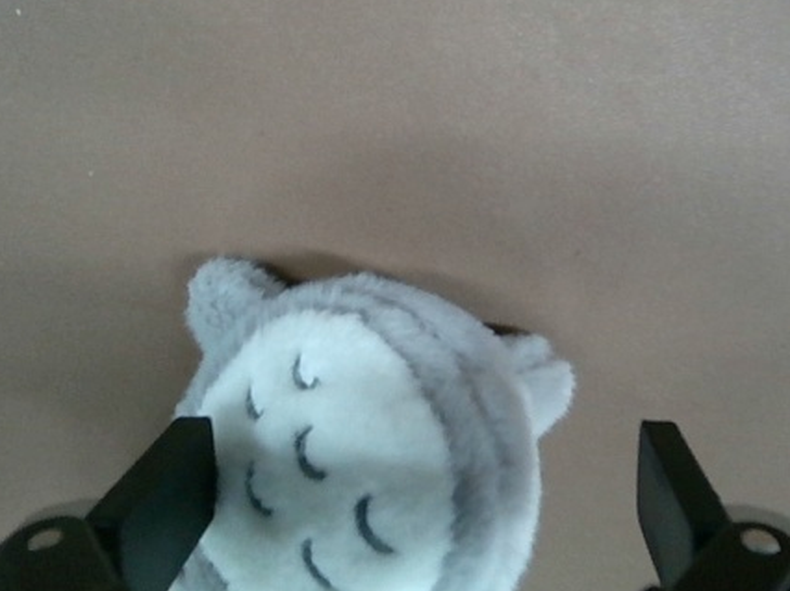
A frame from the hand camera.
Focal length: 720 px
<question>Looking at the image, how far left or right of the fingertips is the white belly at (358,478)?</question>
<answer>Left: 1.1 centimetres.</answer>
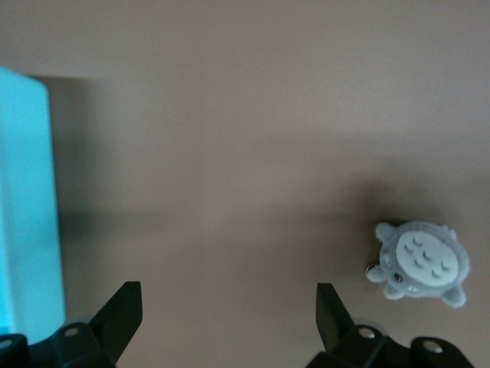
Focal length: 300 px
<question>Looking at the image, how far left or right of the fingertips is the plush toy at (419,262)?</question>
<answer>Right: 20.9 centimetres.</answer>
